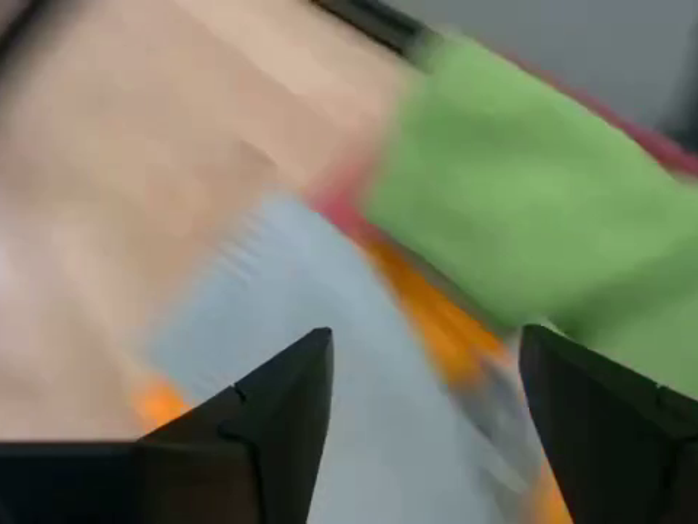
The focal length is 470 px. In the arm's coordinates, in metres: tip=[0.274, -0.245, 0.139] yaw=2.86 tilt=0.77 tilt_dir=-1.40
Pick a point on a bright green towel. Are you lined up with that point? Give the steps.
Bright green towel: at (521, 195)
Going straight down, the gripper lands at: (498, 379)
Offset right in the picture ≈ 0.018 m
Offset up in the picture ≈ 0.072 m
Picture right, in the arm's axes = (cos(yaw), sin(yaw)) = (cos(2.86), sin(2.86)) = (-0.961, 0.278)
Picture up, in the arm's axes = (-sin(yaw), cos(yaw)) = (-0.278, -0.961)
Move = offset right · picture right + offset up · picture up = 0.018 · (-0.961, 0.278) + 0.072 · (-0.278, -0.961) = (-0.037, -0.064) m
Goal = tip + move = (0.274, -0.245) + (-0.037, -0.064) = (0.237, -0.309) m
Length of the move = √((-0.037)² + (-0.064)²) = 0.074 m
Lined up (within 0.02 m)? 0.074 ≥ 0.02, so no
